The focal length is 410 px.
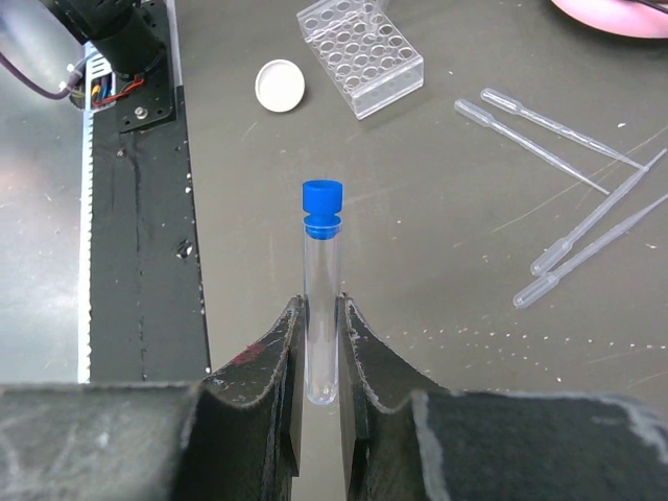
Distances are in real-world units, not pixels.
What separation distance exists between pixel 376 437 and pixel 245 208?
14.69 inches

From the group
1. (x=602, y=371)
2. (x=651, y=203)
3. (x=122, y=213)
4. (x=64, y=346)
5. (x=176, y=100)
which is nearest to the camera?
(x=602, y=371)

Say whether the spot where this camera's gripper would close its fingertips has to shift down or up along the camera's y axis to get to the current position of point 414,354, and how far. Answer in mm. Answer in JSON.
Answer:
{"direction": "down", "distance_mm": 60}

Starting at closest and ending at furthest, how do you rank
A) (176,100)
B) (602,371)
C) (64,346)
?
(602,371), (64,346), (176,100)

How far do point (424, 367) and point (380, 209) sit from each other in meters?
0.143

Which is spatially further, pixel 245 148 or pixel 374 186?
pixel 245 148

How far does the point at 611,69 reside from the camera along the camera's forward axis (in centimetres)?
37.3

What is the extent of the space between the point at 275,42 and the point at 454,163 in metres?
0.259

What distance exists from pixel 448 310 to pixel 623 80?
0.268m

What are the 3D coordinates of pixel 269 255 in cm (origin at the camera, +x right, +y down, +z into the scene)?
(-5.9, 0.1, 38.1)

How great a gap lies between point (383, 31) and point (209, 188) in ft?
0.766

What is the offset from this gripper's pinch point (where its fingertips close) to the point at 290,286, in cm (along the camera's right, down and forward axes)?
(-3.5, 0.9, 21.7)

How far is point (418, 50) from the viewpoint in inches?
16.70

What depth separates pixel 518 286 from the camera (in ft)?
1.072

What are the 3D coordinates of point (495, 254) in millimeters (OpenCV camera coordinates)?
(134, 0, 339)

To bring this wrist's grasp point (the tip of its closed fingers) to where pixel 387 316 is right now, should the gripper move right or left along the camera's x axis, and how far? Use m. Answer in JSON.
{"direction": "right", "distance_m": 0.048}

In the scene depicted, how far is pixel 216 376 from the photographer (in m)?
0.083

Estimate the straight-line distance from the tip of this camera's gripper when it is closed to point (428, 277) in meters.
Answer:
0.212

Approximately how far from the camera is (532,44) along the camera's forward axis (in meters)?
0.399

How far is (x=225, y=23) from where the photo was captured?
1.631 ft

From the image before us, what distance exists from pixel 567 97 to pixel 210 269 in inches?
14.51

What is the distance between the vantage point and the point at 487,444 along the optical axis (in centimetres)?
3.1

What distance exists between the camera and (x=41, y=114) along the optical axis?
1.646ft

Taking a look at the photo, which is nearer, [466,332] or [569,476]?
[569,476]

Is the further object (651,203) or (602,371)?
(651,203)

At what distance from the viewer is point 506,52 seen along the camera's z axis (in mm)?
402

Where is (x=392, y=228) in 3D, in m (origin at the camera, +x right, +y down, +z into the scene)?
(0.053, -0.023, 0.365)
